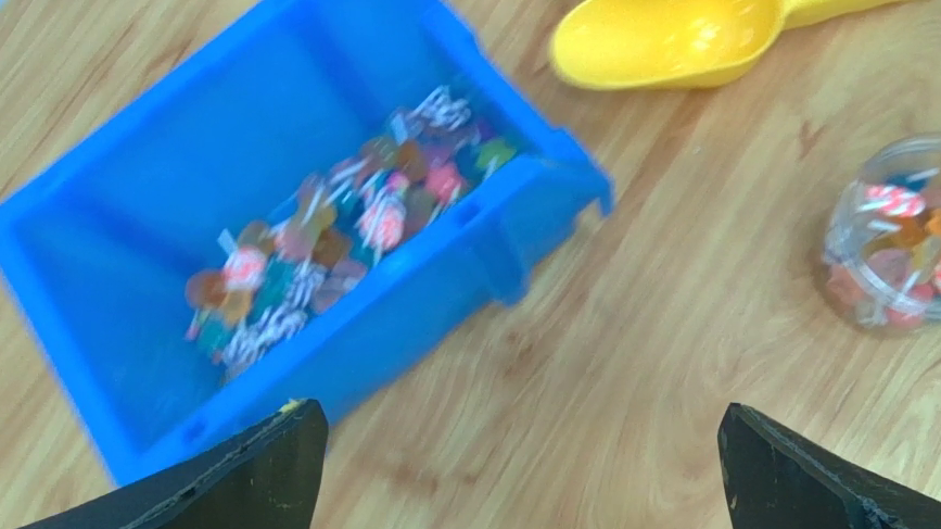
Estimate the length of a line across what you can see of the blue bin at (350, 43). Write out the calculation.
True size ≈ 24.2 cm
Opposite edges: (71, 398), (494, 68)
Apparent size = √((494 − 71)² + (398 − 68)²) = 536 px
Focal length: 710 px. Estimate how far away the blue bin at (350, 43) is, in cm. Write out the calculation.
Distance = focal length × true size ÷ apparent size = 710 × 24.2 ÷ 536 = 32.1 cm
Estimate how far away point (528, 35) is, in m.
0.419
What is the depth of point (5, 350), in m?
0.422
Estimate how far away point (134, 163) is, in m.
0.330
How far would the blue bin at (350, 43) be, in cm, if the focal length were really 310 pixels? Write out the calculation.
Distance = focal length × true size ÷ apparent size = 310 × 24.2 ÷ 536 = 14.0 cm
